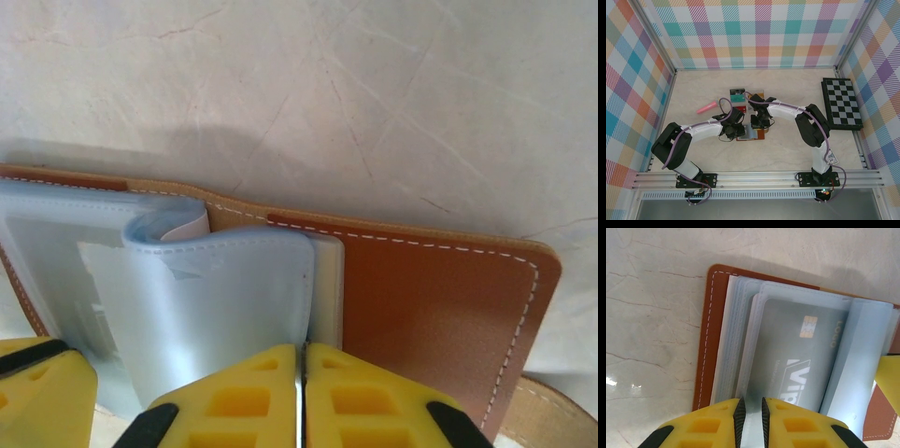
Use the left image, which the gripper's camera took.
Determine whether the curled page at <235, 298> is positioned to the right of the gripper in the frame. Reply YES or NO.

NO

